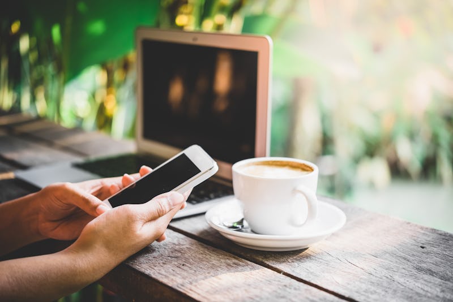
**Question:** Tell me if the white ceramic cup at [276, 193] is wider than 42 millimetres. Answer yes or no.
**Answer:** Yes.

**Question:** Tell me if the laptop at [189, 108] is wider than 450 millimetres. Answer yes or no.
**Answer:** No.

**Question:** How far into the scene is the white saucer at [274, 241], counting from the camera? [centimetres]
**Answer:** 76.3 centimetres.

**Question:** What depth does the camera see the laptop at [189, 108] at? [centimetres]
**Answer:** 104.8 centimetres.

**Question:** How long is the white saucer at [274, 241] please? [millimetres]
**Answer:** 136 millimetres.

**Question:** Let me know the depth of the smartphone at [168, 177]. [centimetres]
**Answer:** 81.9 centimetres.

